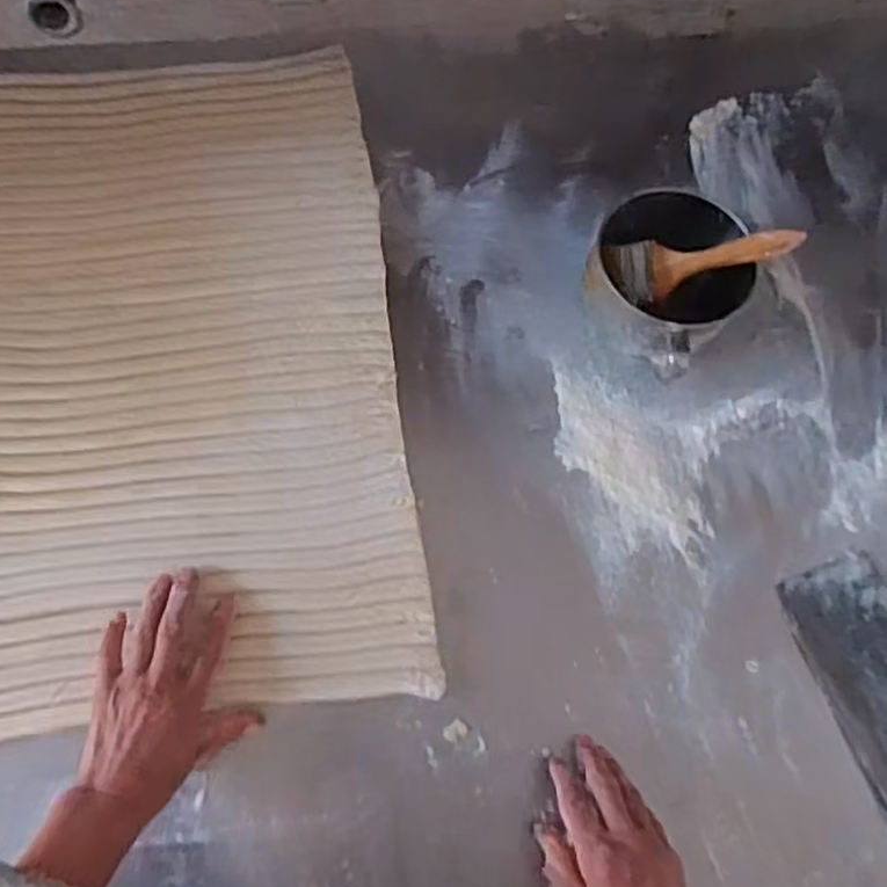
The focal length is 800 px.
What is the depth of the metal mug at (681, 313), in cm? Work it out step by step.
Endpoints: (730, 212), (608, 342)
True size ≈ 17.1 cm
Apparent size = √((730 − 608)² + (342 − 212)²) = 178 px
Depth = focal length × true size / apparent size = 800 × 17.1 / 178 = 76.9 cm
